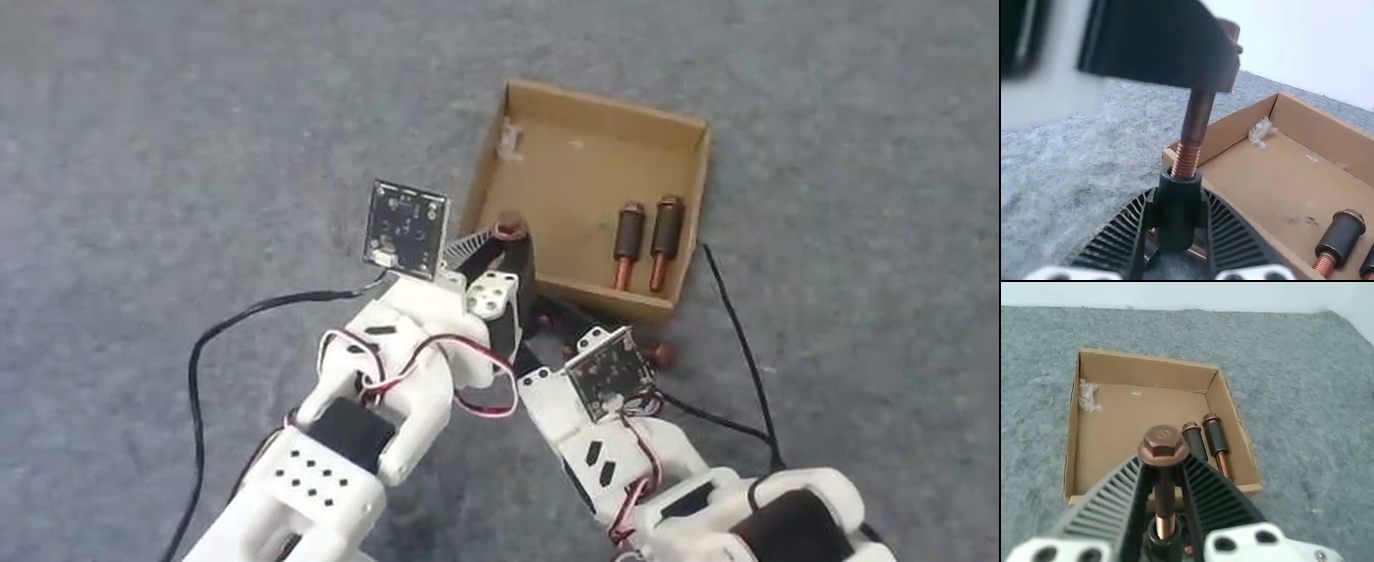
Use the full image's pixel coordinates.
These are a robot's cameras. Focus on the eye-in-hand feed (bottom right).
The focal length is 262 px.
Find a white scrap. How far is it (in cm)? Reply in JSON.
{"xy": [1089, 396], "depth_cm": 26.6}
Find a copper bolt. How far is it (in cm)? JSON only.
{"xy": [1163, 447], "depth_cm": 10.2}
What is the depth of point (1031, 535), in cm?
18.7
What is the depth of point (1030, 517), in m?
0.194
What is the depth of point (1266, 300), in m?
0.525
